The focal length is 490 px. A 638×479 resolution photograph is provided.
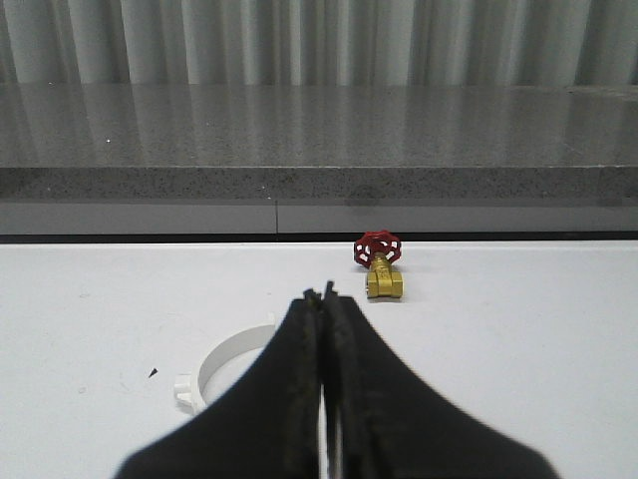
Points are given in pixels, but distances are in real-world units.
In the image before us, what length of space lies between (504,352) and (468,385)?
5.7 cm

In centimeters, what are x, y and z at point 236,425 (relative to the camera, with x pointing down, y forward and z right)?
(2.8, 6.7, -1.1)

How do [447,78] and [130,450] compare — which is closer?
[130,450]

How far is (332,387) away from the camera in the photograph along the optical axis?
10.0 centimetres

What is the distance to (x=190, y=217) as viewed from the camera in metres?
0.591

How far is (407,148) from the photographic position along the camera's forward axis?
0.640m

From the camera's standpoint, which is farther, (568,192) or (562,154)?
(562,154)

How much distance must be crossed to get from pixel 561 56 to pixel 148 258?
0.989m

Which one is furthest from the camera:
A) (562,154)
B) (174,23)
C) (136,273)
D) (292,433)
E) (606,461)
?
(174,23)

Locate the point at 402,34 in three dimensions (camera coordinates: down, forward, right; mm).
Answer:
(-396, 1064, 178)

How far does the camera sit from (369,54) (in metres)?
1.103

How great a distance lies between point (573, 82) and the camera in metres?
1.103

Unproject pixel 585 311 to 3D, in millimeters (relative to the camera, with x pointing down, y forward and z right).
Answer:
(89, 466, 251)

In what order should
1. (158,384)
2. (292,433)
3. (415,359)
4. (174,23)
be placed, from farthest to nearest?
1. (174,23)
2. (415,359)
3. (158,384)
4. (292,433)

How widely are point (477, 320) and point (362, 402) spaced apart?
40.9cm

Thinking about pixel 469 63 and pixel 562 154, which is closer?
pixel 562 154

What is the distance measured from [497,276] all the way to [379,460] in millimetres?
499

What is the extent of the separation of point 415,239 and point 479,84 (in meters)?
0.674

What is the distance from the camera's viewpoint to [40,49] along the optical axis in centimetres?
108.8

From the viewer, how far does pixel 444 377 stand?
385 mm

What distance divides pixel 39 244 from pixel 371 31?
801 mm

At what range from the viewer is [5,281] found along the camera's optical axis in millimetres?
515

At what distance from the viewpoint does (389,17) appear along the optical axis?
106.6 centimetres
